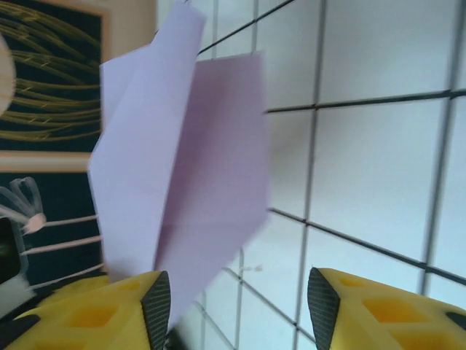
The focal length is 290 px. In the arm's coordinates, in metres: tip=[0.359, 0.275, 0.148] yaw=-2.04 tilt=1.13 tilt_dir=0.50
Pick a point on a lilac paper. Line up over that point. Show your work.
Lilac paper: pixel (135, 151)
Spot straight below the gripper: (449, 244)
Offset right in the image ≈ -0.072 m
Offset up in the image ≈ 0.053 m
Image right, in the arm's axes = (cos(yaw), sin(yaw)) = (cos(-2.04), sin(-2.04)) = (-0.452, -0.892)
Image up, in the arm's axes = (-sin(yaw), cos(yaw)) = (0.892, -0.452)
Move = offset right × image right + offset up × image up = -0.072 × (-0.452, -0.892) + 0.053 × (0.892, -0.452) = (0.080, 0.040) m
Target = tip + move = (0.359, 0.275) + (0.080, 0.040) = (0.439, 0.315) m
Distance to move = √(0.080² + 0.040²) = 0.089 m
Already lined up (within 0.02 m)? 0.089 ≥ 0.02, so no
